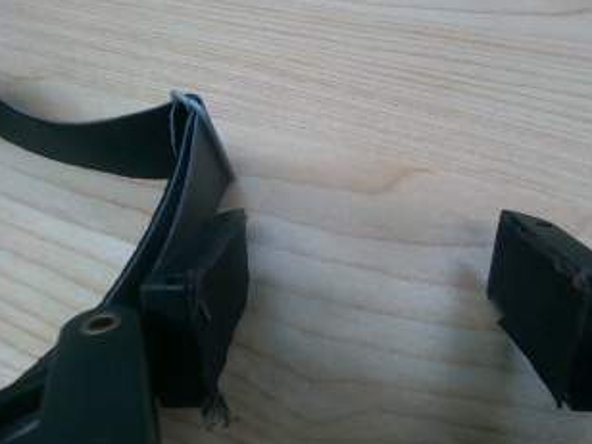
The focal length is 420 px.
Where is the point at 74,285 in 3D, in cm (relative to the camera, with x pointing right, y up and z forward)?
(-5.8, -1.7, 11.5)

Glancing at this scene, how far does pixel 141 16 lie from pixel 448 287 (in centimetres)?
15.5

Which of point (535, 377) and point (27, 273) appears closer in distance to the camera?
point (535, 377)

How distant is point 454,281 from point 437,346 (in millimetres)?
18

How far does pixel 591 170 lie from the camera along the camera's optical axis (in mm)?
122

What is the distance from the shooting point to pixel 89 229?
0.402 feet

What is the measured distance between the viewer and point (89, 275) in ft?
0.38

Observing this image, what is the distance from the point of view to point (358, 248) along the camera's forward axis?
114 millimetres

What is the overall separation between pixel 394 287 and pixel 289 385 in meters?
0.04

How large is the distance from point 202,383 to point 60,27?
0.16 m

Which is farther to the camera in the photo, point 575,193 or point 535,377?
point 575,193

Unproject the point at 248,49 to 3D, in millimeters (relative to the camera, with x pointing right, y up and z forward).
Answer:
(-17, 64, 157)

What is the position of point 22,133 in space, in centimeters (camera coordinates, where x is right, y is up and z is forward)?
(-8.0, 2.6, 12.8)

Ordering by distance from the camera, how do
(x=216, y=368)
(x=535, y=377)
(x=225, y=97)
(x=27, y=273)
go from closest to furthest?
(x=216, y=368)
(x=535, y=377)
(x=27, y=273)
(x=225, y=97)

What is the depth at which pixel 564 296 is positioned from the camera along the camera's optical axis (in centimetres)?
6.6

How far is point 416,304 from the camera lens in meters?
0.10

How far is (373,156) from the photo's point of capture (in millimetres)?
129

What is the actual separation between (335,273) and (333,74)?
7.6 cm

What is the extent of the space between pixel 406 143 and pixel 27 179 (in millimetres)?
117

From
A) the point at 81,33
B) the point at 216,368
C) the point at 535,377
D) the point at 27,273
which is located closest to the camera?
the point at 216,368

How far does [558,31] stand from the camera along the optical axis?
15.3 cm

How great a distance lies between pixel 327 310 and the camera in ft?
0.35

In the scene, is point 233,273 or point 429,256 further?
point 429,256
